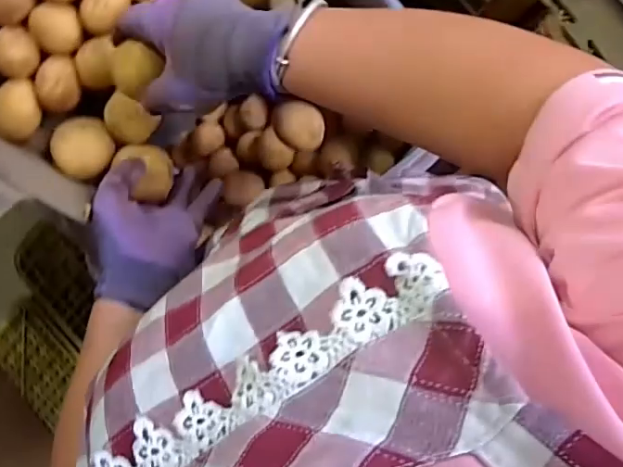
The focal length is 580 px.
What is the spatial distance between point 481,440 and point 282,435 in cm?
7.2

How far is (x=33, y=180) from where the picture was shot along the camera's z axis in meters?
0.419

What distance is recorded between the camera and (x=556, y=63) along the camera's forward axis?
10.15 inches

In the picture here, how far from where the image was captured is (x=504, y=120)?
0.275 metres

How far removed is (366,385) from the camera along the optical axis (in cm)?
20.3

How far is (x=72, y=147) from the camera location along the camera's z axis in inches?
17.98

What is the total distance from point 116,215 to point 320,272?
0.772ft

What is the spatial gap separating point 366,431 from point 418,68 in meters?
0.189

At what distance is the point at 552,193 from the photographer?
237 mm

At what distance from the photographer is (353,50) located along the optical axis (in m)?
0.305

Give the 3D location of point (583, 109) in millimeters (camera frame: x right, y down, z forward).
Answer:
(124, -56, 238)

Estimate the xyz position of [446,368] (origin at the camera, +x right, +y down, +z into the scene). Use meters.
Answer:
(0.045, 0.048, 0.193)

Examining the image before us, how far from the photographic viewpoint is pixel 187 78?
1.171 feet

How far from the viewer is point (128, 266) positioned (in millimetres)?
401

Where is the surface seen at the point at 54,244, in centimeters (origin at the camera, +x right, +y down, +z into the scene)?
(-50.0, 4.1, 103.2)
